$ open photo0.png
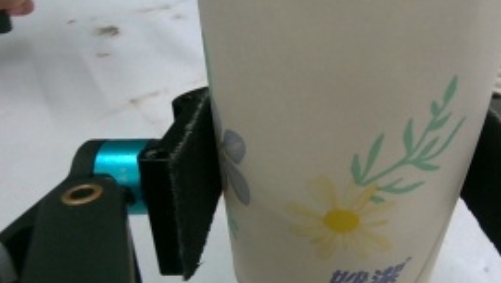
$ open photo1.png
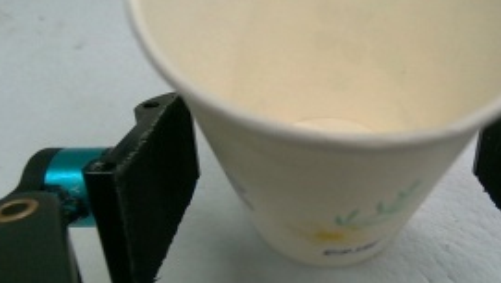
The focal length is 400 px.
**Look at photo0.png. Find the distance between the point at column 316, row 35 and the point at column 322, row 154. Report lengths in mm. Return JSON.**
{"value_mm": 21}

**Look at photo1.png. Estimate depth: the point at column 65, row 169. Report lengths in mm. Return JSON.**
{"value_mm": 82}

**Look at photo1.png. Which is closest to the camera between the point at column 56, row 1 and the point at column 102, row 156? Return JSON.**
{"value": "point at column 102, row 156"}

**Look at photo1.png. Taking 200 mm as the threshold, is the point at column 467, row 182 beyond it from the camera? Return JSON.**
{"value": false}

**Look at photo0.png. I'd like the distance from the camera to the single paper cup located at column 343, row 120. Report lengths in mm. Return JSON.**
{"value_mm": 67}

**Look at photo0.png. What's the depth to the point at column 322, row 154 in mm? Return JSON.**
{"value_mm": 72}

